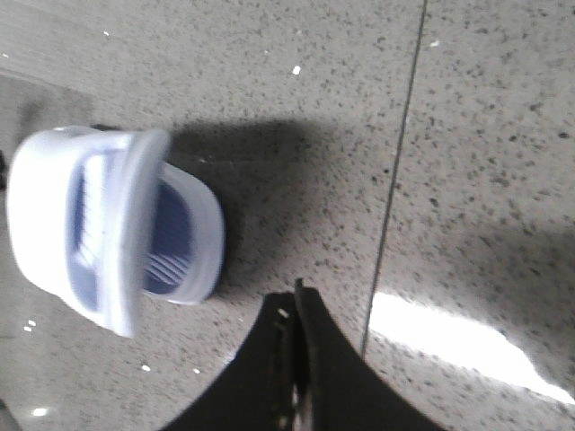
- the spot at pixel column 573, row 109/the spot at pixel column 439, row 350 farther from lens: spot at pixel column 439, row 350
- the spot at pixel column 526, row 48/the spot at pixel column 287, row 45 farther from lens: spot at pixel column 287, row 45
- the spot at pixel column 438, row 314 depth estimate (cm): 17.6
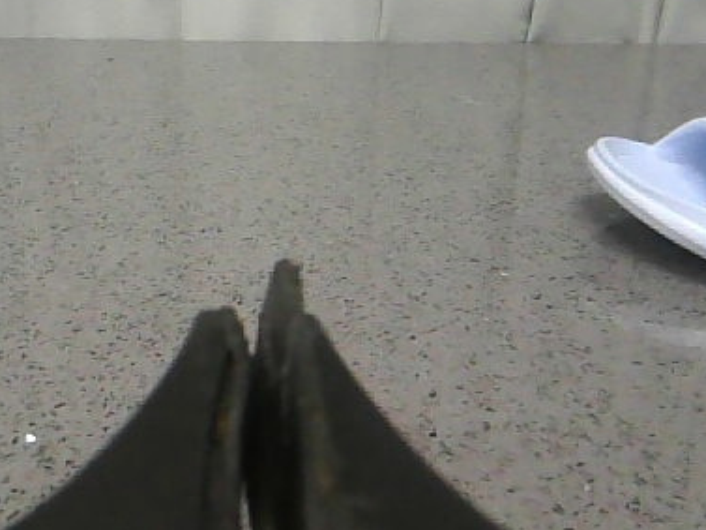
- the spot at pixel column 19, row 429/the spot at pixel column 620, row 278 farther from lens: spot at pixel column 620, row 278
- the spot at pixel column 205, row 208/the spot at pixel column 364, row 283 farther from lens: spot at pixel column 205, row 208
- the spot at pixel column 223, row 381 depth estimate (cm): 10.0
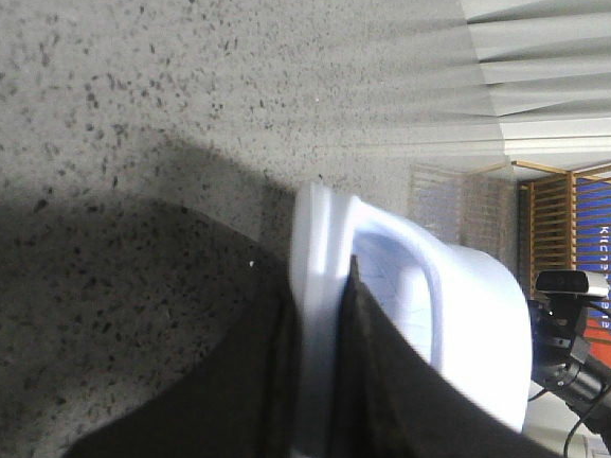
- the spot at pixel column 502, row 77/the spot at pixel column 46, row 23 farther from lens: spot at pixel column 502, row 77
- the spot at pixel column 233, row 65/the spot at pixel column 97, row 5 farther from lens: spot at pixel column 233, row 65
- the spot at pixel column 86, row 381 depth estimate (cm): 12.8
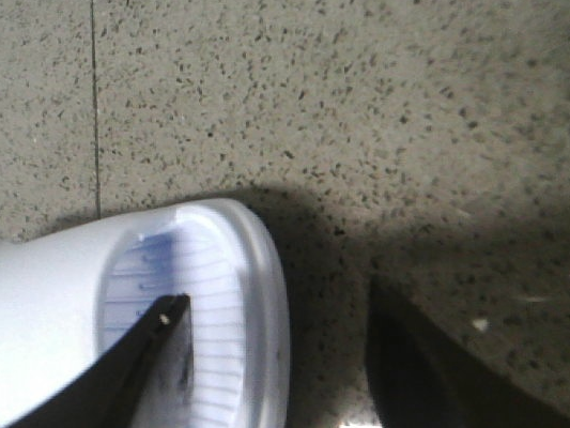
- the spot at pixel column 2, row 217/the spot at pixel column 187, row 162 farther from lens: spot at pixel column 2, row 217
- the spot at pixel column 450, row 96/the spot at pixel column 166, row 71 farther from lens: spot at pixel column 166, row 71
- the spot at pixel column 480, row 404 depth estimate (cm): 7.3
